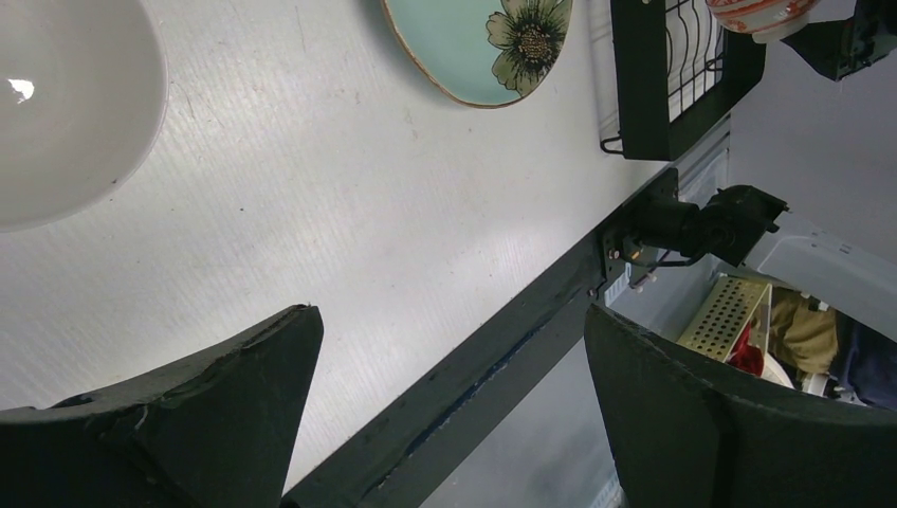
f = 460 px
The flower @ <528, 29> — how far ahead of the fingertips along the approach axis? 29.9 centimetres
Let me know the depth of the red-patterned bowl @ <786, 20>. 39.9 centimetres
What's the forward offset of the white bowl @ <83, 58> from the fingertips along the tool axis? 10.1 centimetres
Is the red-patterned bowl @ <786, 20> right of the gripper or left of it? right
